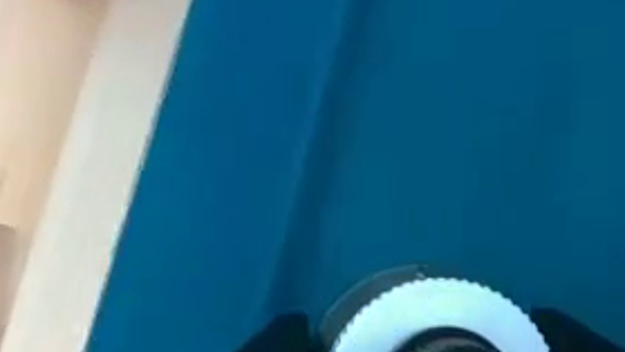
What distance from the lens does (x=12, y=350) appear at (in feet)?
0.655

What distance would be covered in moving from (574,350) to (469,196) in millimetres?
94

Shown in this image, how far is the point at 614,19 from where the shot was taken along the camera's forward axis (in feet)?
0.584

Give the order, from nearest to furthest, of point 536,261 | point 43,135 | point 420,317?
point 420,317 → point 536,261 → point 43,135

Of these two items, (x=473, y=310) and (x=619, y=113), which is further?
(x=619, y=113)

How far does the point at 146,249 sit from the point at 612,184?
0.365ft

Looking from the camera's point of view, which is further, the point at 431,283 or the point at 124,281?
the point at 124,281

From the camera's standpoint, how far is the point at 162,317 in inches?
5.18

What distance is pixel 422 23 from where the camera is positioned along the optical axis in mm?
189

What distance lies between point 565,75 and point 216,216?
94 mm

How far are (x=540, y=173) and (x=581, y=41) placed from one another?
0.035 m

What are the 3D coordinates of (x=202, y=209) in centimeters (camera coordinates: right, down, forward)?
(-2.1, 0.7, 14.2)

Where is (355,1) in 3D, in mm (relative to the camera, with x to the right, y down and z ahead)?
(11, -45, 190)

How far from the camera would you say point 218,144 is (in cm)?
14.3

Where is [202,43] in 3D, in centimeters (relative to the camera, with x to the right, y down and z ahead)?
(-1.9, -2.3, 13.1)

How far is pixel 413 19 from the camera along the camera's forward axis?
190mm

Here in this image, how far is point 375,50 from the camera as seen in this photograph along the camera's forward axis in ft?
0.625

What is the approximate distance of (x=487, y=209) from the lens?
0.177m

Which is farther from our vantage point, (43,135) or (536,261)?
(43,135)

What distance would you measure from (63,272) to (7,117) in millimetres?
48

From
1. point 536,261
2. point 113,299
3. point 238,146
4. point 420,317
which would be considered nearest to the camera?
point 420,317

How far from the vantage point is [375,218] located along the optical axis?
0.183m

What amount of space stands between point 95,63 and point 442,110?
98 mm
